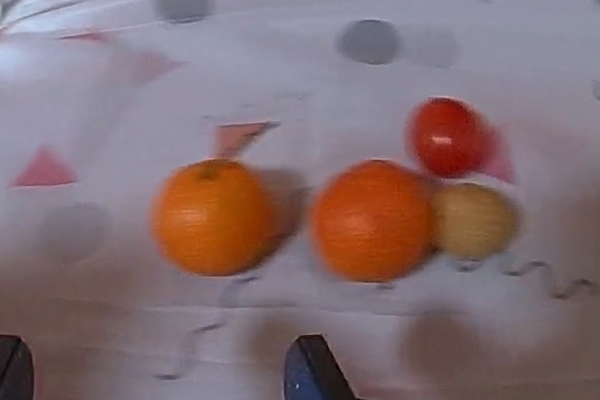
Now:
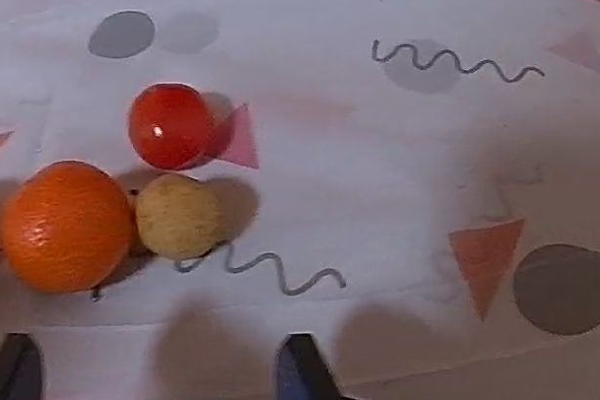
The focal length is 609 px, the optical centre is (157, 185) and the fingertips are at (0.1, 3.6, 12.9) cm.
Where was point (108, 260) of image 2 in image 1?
[410, 255]
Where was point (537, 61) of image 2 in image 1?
out of view
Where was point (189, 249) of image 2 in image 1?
[483, 252]
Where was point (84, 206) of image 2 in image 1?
[405, 203]
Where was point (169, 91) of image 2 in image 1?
[447, 105]
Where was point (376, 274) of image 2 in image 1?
out of view
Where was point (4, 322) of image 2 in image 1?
[294, 307]
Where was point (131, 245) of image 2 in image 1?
[424, 243]
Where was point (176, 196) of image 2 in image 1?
[479, 203]
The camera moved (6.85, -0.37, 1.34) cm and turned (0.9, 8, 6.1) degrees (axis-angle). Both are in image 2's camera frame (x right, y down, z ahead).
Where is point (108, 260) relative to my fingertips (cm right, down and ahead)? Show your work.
Match in image 1: (410, 255)
Lens distortion: too large to triangulate
Depth ≈ 16.7 cm
Right of the camera = (x - centre x) · depth / focal length = (108 - 157) · 16.7 / 609 = -1.3 cm
Down from the camera = (y - centre y) · depth / focal length = (260 - 185) · 16.7 / 609 = 2.1 cm
From the fingertips = (right, down, depth) - fingertips = (-1.3, 2.1, 16.7) - (0.1, 3.6, 12.9) = (-1.4, -1.5, 3.8) cm
Would closing now pinch that exact spot? no
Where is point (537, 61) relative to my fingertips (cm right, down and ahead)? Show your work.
Match in image 1: out of view, so can't triangulate
Depth ≈ 19.1 cm
Right of the camera ≈ 14.1 cm
Down from the camera ≈ -4.6 cm
From the fingertips = (right, down, depth) - fingertips = (14.1, -4.6, 19.1) - (0.1, 3.6, 12.9) = (14.0, -8.2, 6.2) cm
Would closing now pinch that exact spot? no
